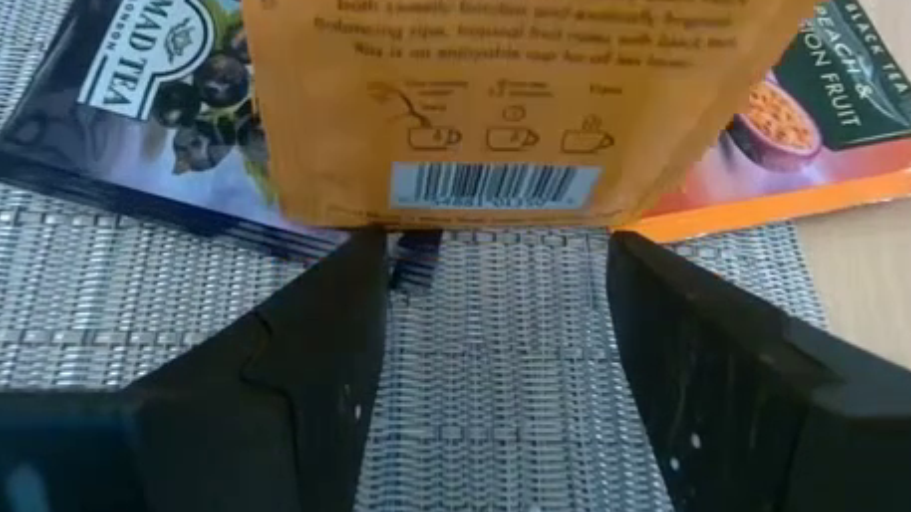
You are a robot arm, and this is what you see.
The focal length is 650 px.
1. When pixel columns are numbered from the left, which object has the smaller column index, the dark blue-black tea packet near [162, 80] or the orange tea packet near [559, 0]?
the dark blue-black tea packet
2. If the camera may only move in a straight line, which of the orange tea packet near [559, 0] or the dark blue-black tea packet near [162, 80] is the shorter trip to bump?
the orange tea packet
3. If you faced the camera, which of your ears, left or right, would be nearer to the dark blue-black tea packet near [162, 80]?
right
